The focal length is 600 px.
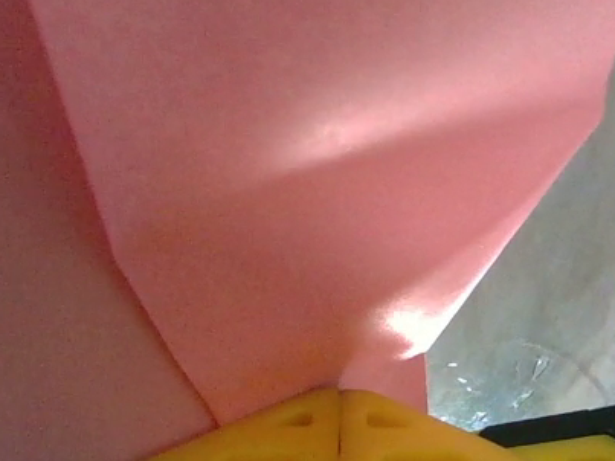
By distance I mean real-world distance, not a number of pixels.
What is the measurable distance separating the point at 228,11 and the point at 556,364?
15.5cm

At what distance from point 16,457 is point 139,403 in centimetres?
1.3

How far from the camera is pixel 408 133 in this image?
8.6 centimetres

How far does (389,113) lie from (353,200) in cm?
1.3

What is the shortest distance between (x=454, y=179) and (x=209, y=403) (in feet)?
0.170

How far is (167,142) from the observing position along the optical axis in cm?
6.1

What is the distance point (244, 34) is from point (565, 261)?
0.122 meters

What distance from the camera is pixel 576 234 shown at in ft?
0.504

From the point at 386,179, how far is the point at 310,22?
27mm

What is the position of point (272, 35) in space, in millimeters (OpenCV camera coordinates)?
(-4, -21, 65)

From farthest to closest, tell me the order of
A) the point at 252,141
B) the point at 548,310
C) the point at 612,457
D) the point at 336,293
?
the point at 548,310
the point at 612,457
the point at 336,293
the point at 252,141

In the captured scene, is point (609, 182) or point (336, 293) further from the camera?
point (609, 182)

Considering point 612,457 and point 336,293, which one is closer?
point 336,293

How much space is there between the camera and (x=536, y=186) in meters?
0.120

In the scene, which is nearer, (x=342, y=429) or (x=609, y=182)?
(x=342, y=429)

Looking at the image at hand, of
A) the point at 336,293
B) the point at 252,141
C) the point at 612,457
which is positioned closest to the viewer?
the point at 252,141

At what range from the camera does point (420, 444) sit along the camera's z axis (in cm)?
7.4

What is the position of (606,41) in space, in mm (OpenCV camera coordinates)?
(65, -41, 126)

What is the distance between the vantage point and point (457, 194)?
100mm

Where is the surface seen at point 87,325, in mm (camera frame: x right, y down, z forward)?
(-22, 10, 62)

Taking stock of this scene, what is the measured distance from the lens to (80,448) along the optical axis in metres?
0.066

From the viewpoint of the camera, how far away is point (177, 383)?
7.3cm

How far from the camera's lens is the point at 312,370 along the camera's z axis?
9.0cm
